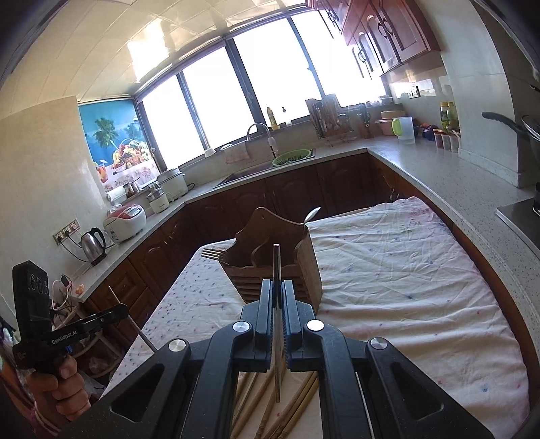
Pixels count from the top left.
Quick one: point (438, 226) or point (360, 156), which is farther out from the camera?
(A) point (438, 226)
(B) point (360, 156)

B

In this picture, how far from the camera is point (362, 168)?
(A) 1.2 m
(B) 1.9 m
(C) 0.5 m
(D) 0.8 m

A

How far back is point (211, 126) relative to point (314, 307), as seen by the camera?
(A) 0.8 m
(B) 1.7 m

B

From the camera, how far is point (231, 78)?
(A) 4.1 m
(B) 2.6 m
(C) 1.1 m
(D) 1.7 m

D

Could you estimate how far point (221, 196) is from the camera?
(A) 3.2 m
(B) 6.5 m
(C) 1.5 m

C

